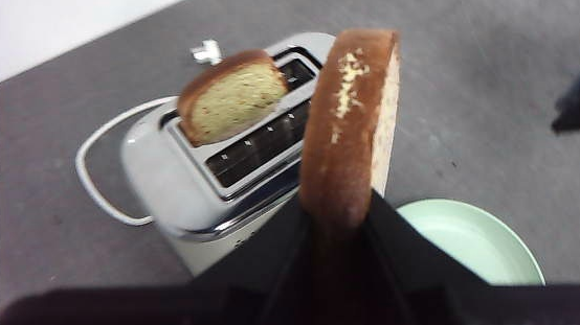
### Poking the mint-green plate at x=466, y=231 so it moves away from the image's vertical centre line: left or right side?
left

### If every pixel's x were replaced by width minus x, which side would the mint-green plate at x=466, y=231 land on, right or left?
left

